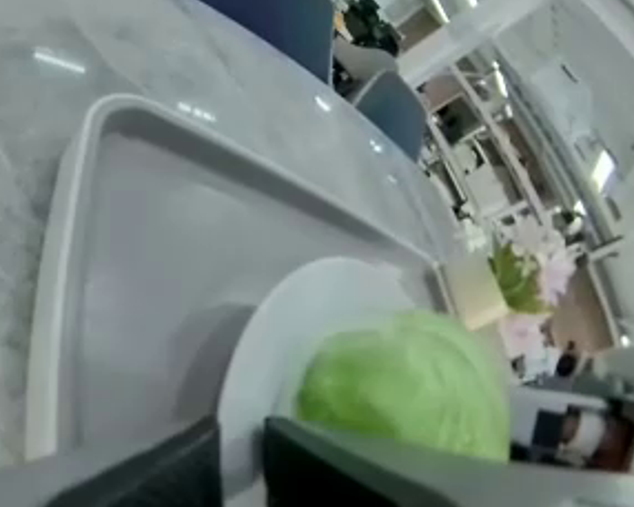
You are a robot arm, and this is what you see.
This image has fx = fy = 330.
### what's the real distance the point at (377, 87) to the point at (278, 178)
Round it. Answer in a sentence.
Going straight from the point at (377, 87) to the point at (278, 178) covers 65 cm.

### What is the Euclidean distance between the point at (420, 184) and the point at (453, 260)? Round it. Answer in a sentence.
Taking depth into account, the point at (420, 184) and the point at (453, 260) are 26 cm apart.

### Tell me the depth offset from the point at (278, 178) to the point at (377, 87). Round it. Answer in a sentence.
Along the viewing axis, the point at (377, 87) lies beyond the point at (278, 178) by 53 cm.

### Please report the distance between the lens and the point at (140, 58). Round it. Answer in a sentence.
Measured from the camera, the point at (140, 58) is 19 cm away.

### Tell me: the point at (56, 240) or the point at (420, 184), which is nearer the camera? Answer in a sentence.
Of the two, the point at (56, 240) and the point at (420, 184), the one nearest the camera is the point at (56, 240).

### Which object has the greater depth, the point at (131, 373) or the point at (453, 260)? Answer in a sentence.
Of the point at (131, 373) and the point at (453, 260), the one sitting further away is the point at (453, 260).

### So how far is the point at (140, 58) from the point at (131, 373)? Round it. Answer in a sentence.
Taking depth into account, the point at (140, 58) and the point at (131, 373) are 20 cm apart.

